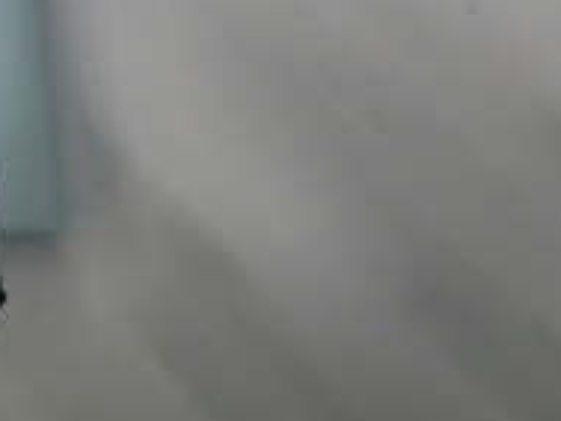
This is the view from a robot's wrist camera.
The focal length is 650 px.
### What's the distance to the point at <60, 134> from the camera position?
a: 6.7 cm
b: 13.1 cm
b

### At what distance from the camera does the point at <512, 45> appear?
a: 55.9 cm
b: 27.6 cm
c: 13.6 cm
c

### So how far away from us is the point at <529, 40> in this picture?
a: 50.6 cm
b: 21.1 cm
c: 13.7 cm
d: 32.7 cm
c

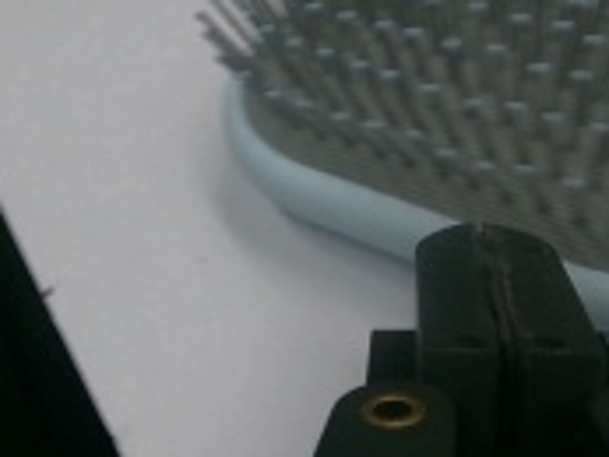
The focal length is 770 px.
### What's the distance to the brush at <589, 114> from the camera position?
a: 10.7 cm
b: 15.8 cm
a

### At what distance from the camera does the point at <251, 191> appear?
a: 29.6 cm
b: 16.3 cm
b

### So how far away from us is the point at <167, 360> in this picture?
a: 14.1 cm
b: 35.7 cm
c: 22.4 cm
a

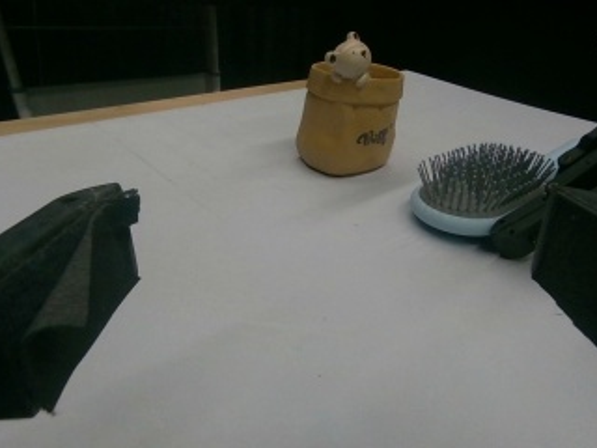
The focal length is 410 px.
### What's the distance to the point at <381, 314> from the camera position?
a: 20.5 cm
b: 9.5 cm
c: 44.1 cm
a

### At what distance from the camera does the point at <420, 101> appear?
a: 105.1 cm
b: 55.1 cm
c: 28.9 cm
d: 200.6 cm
b

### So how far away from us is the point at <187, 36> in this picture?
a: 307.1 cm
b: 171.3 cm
b

